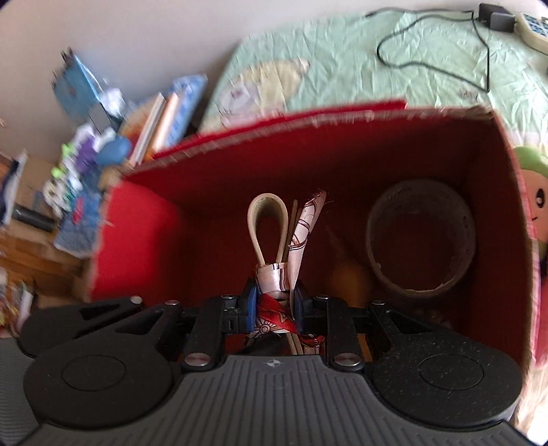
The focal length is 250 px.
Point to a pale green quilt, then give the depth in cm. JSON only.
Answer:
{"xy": [343, 69], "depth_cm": 27.8}

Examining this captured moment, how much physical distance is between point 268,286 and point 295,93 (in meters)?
0.265

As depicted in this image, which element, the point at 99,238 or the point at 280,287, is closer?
the point at 280,287

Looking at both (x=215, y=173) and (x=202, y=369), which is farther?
(x=215, y=173)

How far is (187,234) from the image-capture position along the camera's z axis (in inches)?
9.84

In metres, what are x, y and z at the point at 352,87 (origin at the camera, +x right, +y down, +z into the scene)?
(0.092, -0.157, 0.261)

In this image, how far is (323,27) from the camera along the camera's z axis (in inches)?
12.91

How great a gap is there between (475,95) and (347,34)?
0.213m

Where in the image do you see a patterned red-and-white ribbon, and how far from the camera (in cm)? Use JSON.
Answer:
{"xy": [301, 237], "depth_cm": 12.2}

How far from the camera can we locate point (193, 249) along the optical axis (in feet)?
0.854

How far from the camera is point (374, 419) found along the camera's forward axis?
0.117 ft

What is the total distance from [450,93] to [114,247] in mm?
360

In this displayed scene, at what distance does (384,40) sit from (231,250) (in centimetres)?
34.3

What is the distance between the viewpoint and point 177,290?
9.56 inches

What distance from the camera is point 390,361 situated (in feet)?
0.173

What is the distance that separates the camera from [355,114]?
0.377ft

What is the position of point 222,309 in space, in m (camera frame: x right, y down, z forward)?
(-0.018, 0.030, 0.083)

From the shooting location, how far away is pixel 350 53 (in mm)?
283

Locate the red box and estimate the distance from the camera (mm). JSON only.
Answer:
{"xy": [212, 192], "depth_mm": 203}
